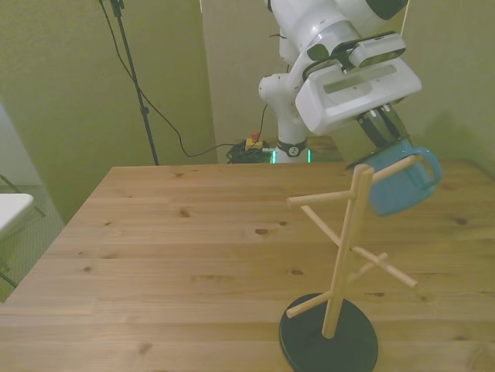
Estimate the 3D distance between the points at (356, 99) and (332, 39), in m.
0.088
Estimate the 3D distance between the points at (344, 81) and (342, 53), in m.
0.038
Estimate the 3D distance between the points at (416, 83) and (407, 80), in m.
0.016
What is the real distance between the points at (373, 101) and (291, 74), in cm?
11.9
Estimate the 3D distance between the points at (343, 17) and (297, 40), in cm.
7.1
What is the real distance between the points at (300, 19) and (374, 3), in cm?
12.1
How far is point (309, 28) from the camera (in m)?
0.443
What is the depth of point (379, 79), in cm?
44.2
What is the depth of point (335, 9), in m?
0.445
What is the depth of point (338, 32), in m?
0.425
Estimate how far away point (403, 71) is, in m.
0.461
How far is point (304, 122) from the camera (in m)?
0.423
